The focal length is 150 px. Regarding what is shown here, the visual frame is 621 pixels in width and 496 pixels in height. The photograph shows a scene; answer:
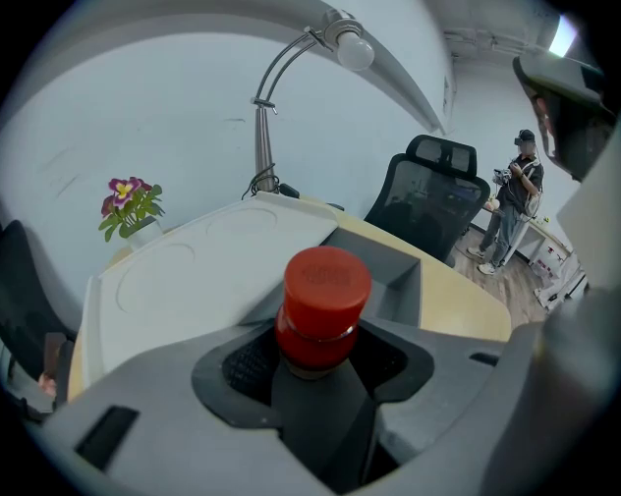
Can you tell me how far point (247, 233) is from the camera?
0.146m

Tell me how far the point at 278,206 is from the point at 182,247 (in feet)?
0.413

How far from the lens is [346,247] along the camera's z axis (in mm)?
182

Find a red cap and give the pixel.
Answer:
[323,308]

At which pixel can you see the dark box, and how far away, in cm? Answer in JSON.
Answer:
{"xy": [414, 262], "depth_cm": 15.0}

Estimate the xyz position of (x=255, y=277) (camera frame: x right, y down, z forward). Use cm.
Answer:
(-4.1, 2.2, 10.6)

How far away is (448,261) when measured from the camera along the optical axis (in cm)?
52.9

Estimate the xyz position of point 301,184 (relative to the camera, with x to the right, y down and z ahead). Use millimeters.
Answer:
(-47, -320, 706)

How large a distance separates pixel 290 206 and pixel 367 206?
123.8cm

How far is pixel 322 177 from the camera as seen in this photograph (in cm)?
76.8

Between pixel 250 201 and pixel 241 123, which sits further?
pixel 241 123

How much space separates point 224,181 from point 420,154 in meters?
0.918

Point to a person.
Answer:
[512, 196]

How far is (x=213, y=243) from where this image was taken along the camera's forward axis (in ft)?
0.426

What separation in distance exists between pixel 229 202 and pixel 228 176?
0.104 m

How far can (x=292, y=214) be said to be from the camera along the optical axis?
0.596ft

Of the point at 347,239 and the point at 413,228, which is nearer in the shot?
the point at 347,239

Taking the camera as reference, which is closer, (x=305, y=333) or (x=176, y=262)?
(x=305, y=333)

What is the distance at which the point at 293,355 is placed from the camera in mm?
66

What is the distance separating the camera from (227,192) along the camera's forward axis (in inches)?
19.93
